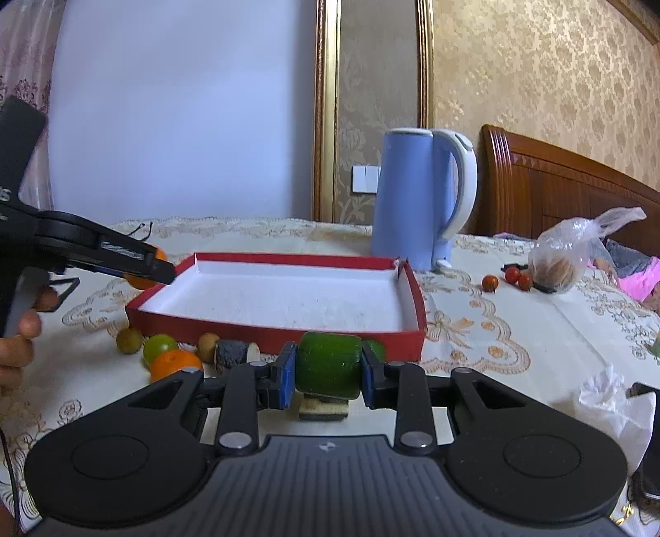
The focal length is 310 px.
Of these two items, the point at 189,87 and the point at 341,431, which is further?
the point at 189,87

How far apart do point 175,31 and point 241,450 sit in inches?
54.75

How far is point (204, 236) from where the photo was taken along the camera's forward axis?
2.162 ft

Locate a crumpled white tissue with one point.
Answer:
[611,405]

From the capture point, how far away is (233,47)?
883 millimetres

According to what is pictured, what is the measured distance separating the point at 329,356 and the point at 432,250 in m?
0.411

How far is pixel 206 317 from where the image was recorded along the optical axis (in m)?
0.345

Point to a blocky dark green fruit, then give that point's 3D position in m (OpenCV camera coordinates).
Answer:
(329,366), at (0.001, 0.038, 0.124)

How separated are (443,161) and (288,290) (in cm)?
31.2

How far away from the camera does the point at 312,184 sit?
1.008 metres

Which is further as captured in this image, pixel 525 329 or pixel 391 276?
pixel 391 276

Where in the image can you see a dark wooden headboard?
[569, 194]

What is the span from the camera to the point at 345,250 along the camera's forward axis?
1.948 feet

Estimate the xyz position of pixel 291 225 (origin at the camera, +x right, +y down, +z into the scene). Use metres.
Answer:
(-0.089, -0.127, 0.777)

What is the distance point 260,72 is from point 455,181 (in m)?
0.869

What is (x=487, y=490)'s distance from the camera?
1.51 inches

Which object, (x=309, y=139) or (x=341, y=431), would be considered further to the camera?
(x=309, y=139)

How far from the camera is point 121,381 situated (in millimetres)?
229

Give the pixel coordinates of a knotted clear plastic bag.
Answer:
[565,256]

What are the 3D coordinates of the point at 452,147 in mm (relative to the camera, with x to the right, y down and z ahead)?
(188, -190, 406)

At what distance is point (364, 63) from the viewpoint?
86.9 centimetres
